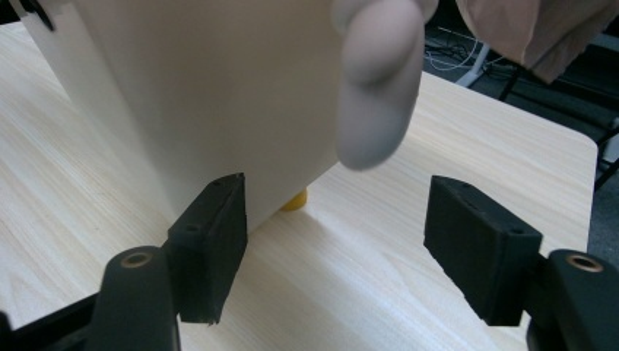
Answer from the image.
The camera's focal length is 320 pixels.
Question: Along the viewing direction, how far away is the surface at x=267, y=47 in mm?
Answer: 142 mm

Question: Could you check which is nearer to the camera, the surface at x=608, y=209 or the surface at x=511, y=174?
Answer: the surface at x=511, y=174

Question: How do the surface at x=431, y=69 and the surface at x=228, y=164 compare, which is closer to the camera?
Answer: the surface at x=228, y=164

